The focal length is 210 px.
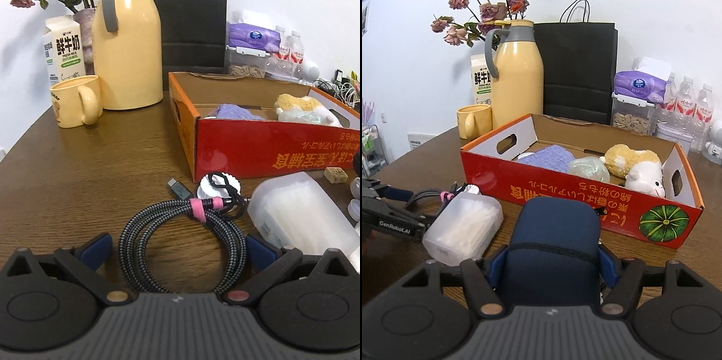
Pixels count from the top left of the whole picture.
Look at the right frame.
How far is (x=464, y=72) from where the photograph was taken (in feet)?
2.543

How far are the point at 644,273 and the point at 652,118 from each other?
0.507 metres

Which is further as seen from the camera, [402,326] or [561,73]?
[561,73]

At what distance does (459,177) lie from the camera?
35.9cm

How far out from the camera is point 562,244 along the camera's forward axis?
0.112 m

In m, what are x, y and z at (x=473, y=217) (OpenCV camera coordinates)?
(-0.074, 0.040, 0.214)

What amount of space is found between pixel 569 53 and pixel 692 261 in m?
0.557

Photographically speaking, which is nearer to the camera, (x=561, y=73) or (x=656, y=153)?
(x=656, y=153)

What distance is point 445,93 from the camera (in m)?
0.872

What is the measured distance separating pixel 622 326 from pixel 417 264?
236 millimetres

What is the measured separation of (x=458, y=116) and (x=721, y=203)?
0.650 m

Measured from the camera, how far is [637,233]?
0.225 meters

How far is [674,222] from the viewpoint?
195 millimetres

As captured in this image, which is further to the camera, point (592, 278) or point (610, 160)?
point (610, 160)

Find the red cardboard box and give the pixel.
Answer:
(581, 197)

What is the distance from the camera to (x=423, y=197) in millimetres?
303

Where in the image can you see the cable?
[425,194]

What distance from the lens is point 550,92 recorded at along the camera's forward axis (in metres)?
0.574

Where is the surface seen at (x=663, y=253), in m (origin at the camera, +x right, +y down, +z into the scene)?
(0.148, 0.088, 0.209)

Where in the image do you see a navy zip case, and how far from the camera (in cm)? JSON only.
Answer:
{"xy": [555, 235], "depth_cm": 11.7}
